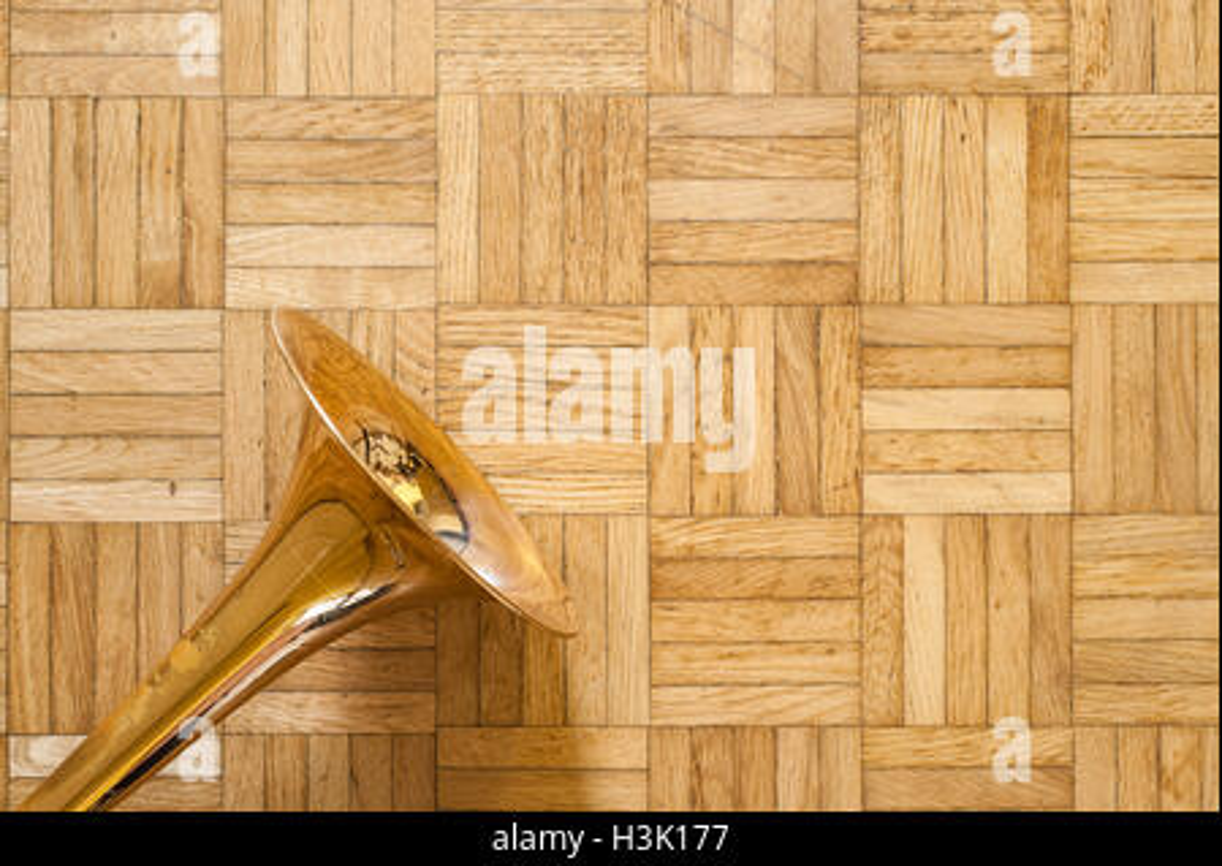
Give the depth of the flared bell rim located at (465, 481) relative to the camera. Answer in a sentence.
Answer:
From where the picture was taken, the flared bell rim located at (465, 481) is about 64.6 cm away.
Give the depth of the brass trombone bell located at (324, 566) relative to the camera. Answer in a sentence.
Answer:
From where the picture was taken, the brass trombone bell located at (324, 566) is about 58.5 cm away.
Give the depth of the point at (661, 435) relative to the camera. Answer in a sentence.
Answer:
From where the picture was taken, the point at (661, 435) is about 71.3 cm away.
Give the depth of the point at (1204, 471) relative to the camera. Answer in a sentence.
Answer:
From where the picture was taken, the point at (1204, 471) is about 72.2 cm away.
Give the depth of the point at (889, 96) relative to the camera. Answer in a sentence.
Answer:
From where the picture was taken, the point at (889, 96) is about 71.6 cm away.
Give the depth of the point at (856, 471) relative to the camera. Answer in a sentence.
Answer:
From where the picture was taken, the point at (856, 471) is about 71.6 cm away.
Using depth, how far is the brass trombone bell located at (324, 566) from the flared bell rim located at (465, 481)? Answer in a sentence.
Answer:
distance from the brass trombone bell located at (324, 566) to the flared bell rim located at (465, 481) is roughly 9.4 cm
